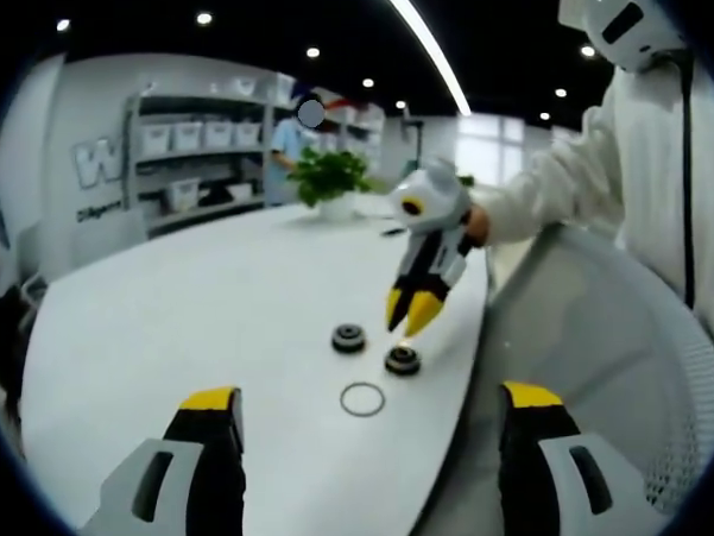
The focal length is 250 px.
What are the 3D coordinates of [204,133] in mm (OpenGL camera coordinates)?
(-1352, 1189, -1710)

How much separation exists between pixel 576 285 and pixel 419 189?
0.694 ft

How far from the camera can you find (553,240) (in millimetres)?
291

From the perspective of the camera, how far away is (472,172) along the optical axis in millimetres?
4441

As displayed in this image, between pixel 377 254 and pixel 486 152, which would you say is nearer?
pixel 377 254

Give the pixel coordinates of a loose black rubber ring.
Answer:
(362,398)

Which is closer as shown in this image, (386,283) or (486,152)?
(386,283)

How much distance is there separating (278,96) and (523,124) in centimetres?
448.8

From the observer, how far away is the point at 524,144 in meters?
3.741

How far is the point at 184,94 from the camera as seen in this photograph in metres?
1.380

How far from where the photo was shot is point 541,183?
0.877ft

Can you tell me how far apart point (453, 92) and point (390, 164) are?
6.893 ft

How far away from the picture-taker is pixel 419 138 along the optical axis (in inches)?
85.57

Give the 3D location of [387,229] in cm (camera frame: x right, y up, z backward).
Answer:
(11.2, 13.9, -91.3)

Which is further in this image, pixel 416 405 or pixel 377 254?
pixel 377 254

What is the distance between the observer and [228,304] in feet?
1.280

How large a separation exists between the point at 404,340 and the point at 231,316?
10.42 inches

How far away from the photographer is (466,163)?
4.459m
